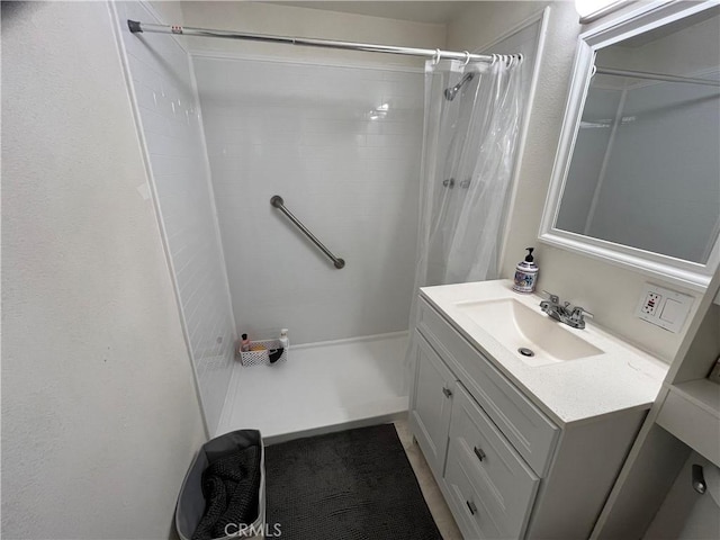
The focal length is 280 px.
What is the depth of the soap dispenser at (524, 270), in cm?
121.6
